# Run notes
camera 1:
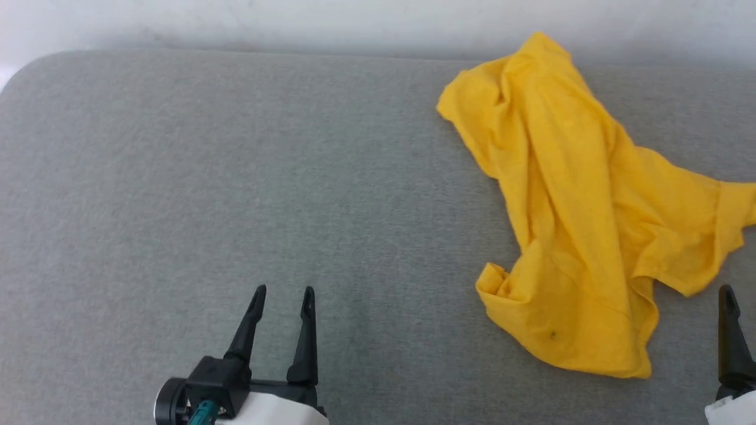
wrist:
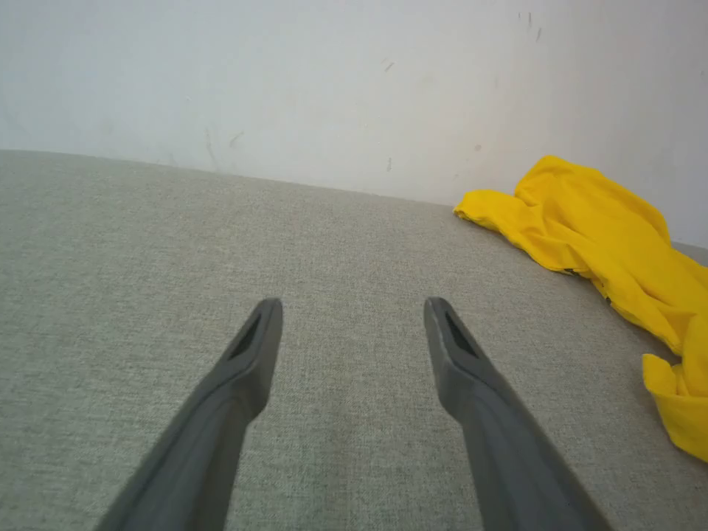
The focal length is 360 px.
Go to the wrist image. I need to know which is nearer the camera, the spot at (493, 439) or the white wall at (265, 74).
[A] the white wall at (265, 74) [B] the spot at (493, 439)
B
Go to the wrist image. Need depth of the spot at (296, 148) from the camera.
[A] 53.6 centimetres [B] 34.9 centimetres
A
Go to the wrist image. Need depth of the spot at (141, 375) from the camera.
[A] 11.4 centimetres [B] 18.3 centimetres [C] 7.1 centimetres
B
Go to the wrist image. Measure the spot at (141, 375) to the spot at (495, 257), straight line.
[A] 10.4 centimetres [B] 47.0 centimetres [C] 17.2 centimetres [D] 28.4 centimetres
D
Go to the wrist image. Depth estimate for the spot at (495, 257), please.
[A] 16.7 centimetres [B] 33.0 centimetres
B
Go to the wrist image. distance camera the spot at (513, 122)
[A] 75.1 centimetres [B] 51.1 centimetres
B
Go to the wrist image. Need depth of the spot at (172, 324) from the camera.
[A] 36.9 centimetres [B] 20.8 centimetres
B
